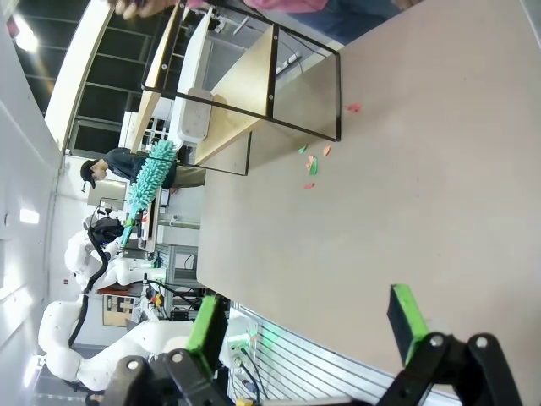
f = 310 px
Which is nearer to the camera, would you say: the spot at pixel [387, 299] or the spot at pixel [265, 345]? The spot at pixel [387, 299]
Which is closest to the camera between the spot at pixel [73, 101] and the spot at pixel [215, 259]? The spot at pixel [215, 259]
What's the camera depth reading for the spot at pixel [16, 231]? Around 281.2 cm
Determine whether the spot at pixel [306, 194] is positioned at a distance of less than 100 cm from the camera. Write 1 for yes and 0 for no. 1
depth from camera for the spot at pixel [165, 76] Around 39.8 cm
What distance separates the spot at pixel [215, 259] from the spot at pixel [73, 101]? Around 454.0 cm
